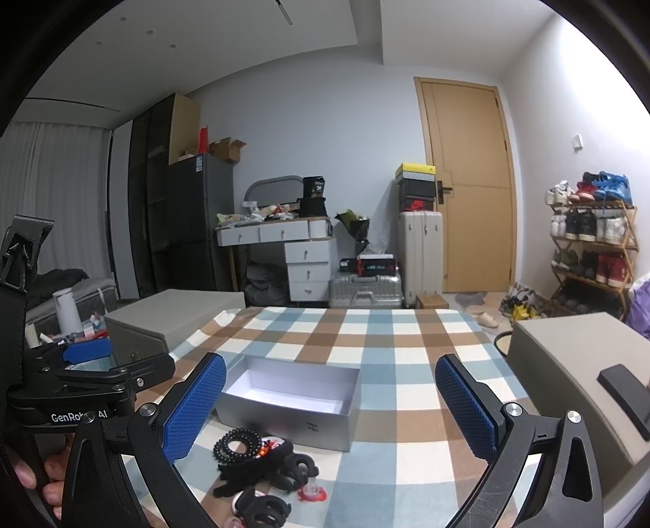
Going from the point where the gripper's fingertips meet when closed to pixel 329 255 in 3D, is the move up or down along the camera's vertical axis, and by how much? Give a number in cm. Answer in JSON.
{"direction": "up", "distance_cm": 23.3}

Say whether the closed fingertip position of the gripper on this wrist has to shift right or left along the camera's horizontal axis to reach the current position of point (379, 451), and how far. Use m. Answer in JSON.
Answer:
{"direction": "right", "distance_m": 0.054}

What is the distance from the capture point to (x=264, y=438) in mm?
261

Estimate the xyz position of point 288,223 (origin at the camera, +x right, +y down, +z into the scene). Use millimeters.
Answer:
(-322, -430, 1793)

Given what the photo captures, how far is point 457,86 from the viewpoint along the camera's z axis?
5.439ft

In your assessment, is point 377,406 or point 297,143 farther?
point 297,143

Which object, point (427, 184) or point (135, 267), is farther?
point (135, 267)

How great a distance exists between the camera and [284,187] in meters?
2.134

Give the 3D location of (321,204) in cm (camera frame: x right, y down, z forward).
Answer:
(-8.5, -59.3, 183.4)

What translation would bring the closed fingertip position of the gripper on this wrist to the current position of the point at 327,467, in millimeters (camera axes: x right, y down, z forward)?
(-6, 168, 94)

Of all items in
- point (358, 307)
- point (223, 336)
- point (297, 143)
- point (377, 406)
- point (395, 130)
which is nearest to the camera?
point (377, 406)

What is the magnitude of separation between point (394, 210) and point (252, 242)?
4.062 feet

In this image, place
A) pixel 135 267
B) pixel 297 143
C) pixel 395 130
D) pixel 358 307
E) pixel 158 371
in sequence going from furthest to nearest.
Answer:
pixel 135 267 > pixel 297 143 > pixel 395 130 > pixel 358 307 > pixel 158 371

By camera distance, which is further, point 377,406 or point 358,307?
point 358,307

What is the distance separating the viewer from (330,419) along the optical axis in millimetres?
236

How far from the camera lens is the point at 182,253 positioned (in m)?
2.008

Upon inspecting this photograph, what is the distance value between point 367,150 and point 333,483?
2.287 meters

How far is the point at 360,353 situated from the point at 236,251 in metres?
2.005

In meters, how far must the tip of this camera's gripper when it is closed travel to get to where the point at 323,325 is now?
0.500

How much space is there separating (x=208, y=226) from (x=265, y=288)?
73.8cm

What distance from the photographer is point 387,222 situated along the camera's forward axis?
7.003 ft

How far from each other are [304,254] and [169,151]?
1.767 metres

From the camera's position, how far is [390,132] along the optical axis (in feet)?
6.298

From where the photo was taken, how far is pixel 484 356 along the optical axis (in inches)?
15.91

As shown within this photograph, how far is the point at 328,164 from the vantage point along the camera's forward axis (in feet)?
6.830

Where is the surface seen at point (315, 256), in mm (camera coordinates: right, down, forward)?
(-121, -191, 1840)

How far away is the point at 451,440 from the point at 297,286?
1.750m
